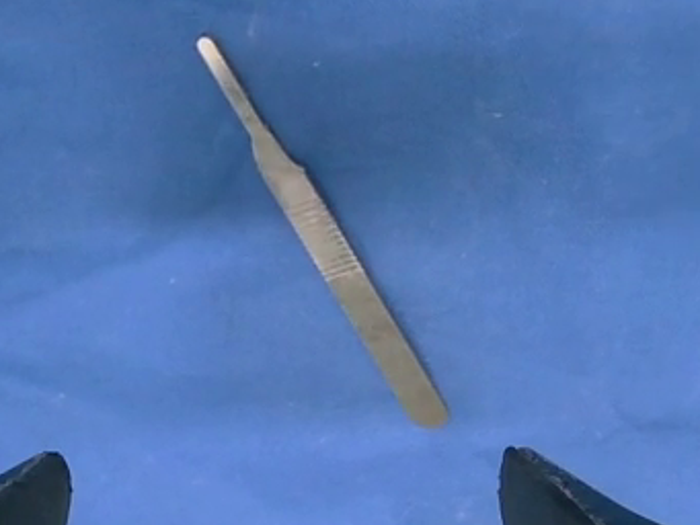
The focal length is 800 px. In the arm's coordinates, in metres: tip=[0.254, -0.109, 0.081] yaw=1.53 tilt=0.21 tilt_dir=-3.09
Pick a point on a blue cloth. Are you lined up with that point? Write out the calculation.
Blue cloth: pixel (625, 95)
Going straight down, the gripper lands at: (299, 269)
Gap right in the image: about 0.072 m
Gap up in the image: about 0.046 m
Image right, in the arm's axes = (cos(yaw), sin(yaw)) = (cos(1.53), sin(1.53)) = (0.041, 0.999)
Image up, in the arm's axes = (-sin(yaw), cos(yaw)) = (-0.999, 0.041)
Move = gap right * image right + gap up * image up = 0.072 * (0.041, 0.999) + 0.046 * (-0.999, 0.041) = (-0.043, 0.074) m
New position = tip + move = (0.254, -0.109) + (-0.043, 0.074) = (0.211, -0.035) m
Distance to move = sqrt((-0.043)^2 + 0.074^2) = 0.086 m
Lined up (within 0.02 m)? 0.086 >= 0.02, so no
